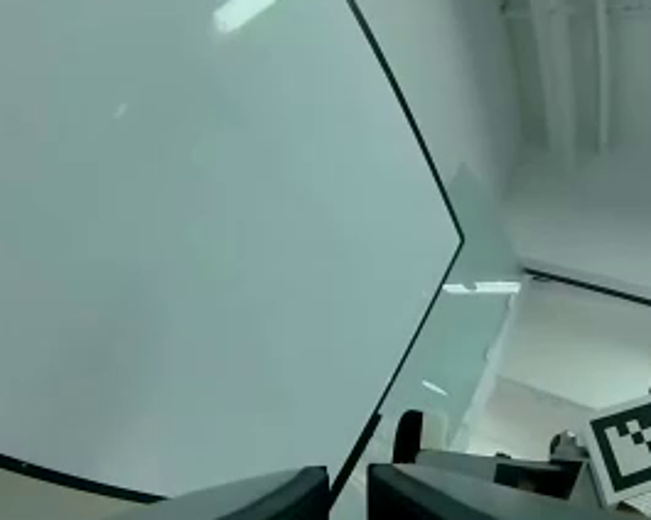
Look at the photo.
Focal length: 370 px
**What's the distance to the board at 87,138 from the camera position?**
37.6 centimetres

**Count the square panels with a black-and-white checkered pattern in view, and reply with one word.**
One

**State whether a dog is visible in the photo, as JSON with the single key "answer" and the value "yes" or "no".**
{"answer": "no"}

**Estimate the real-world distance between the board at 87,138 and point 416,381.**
134.3 centimetres

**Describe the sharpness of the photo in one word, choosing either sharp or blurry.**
Blurry

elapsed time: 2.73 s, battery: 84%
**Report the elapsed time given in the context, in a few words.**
2.73 seconds

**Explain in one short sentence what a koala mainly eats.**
A koala mainly eats eucalyptus leaves.

